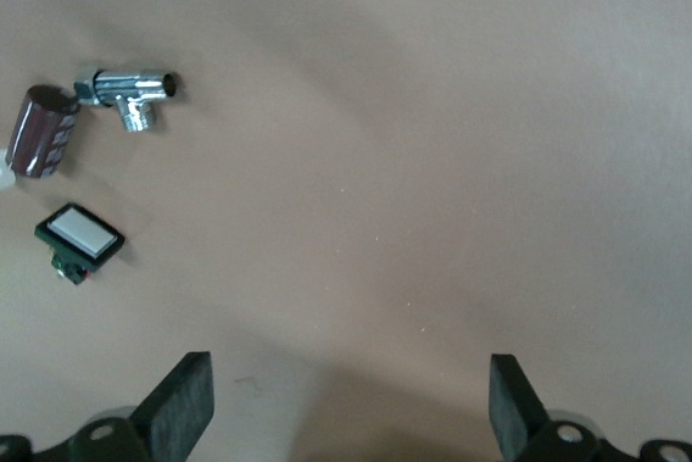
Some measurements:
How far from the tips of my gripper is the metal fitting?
227 mm
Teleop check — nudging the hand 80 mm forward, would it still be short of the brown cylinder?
Yep
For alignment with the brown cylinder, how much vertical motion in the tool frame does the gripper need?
Up: 104 mm
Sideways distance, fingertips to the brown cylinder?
Left: 202 mm
